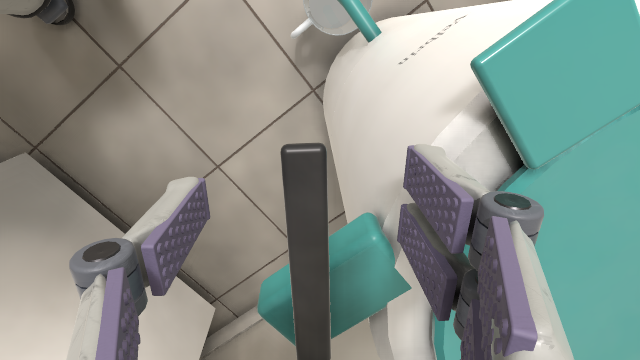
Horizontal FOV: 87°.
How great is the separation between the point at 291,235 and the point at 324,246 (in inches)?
0.60

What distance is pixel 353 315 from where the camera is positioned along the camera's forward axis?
20.3cm

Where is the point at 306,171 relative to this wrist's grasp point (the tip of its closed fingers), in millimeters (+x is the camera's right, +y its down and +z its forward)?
(0, -15, 2)

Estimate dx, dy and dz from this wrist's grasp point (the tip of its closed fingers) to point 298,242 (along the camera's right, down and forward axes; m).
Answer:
(-0.004, 0.014, 0.015)

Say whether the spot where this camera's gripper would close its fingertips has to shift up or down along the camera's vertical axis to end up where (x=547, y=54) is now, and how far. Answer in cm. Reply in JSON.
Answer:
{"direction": "up", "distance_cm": 6.1}

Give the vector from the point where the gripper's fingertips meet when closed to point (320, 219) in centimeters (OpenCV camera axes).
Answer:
(0.5, 0.4, 1.1)

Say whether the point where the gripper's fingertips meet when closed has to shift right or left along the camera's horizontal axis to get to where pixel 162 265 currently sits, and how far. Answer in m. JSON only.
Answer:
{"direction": "left", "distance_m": 0.040}

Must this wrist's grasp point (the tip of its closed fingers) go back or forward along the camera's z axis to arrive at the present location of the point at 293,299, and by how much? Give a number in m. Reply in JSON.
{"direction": "forward", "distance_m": 0.029}

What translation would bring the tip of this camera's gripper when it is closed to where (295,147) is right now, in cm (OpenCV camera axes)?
(-0.4, -2.4, -0.1)

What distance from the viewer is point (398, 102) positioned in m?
0.245

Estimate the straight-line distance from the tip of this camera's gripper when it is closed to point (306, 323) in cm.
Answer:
6.6

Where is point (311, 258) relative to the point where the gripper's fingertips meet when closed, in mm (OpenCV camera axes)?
(2, 22, 19)

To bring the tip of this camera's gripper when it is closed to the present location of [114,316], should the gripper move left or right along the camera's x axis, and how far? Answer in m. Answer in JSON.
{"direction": "left", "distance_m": 0.037}

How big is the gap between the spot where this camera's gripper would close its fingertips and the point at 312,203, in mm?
9

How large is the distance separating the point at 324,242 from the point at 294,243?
13 mm

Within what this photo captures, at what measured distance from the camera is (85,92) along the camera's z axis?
75.9cm

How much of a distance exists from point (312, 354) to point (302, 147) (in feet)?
0.359

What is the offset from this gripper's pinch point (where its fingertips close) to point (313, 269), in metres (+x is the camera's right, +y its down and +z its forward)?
(0.002, 0.028, 0.021)

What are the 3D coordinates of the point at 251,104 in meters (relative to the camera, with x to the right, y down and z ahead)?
(-0.157, -0.174, 0.783)

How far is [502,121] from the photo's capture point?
14.7cm
